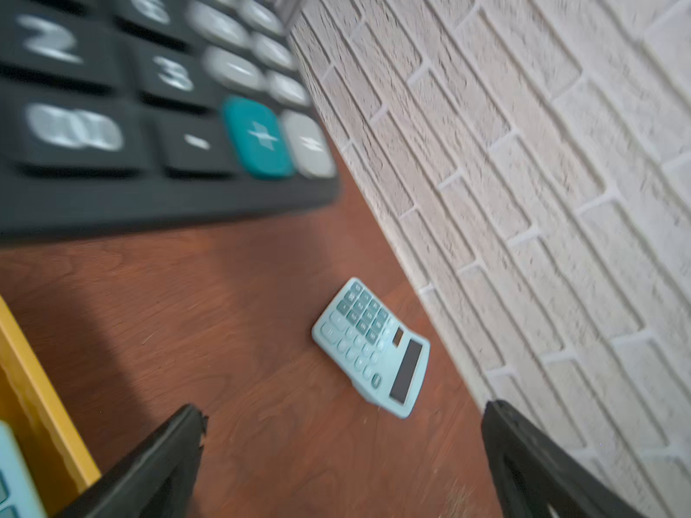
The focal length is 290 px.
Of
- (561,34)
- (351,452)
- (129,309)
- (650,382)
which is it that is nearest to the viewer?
(129,309)

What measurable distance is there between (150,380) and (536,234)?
50.4cm

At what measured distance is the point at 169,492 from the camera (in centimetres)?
7.7

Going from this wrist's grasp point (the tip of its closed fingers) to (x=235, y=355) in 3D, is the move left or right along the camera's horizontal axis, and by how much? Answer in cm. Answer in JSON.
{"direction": "left", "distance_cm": 10.6}

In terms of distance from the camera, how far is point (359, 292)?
409mm

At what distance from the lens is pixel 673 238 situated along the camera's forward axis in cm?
35.7

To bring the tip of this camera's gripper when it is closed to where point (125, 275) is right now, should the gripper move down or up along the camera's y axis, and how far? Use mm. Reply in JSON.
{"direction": "up", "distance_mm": 36}

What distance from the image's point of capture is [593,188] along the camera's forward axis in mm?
386

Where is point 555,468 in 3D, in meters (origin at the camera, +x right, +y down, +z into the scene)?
(0.050, 0.047, 0.070)

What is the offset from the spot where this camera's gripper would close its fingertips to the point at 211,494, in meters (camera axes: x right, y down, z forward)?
(-0.103, 0.119, 0.128)

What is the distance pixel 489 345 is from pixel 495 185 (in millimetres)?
266

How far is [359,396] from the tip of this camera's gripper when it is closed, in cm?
28.1

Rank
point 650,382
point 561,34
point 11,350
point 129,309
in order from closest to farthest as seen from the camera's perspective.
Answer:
point 11,350
point 129,309
point 561,34
point 650,382

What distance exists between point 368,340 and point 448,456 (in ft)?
0.660

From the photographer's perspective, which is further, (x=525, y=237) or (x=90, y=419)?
(x=525, y=237)

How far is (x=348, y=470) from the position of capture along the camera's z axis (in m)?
0.304

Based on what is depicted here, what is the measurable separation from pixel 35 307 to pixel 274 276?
0.196 m

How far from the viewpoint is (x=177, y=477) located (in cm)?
7.9

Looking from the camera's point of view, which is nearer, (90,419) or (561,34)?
(90,419)

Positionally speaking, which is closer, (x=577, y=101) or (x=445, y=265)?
(x=577, y=101)

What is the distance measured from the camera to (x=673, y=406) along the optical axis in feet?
1.369

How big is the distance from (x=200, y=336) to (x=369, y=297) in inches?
8.82

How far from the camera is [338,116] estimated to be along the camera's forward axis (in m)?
0.603

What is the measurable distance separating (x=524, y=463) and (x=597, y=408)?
21.97 inches

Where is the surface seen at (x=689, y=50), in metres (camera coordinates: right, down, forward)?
(0.364, -0.205, 0.304)

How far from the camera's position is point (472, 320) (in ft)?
1.740

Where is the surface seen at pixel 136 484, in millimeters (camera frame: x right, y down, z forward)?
(-47, 47, 65)
